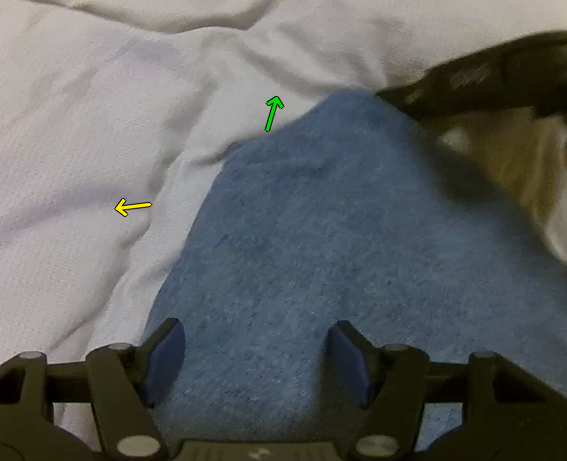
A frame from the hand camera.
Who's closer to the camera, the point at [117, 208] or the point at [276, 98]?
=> point at [117, 208]
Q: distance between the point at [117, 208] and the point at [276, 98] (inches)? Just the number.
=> 4.3
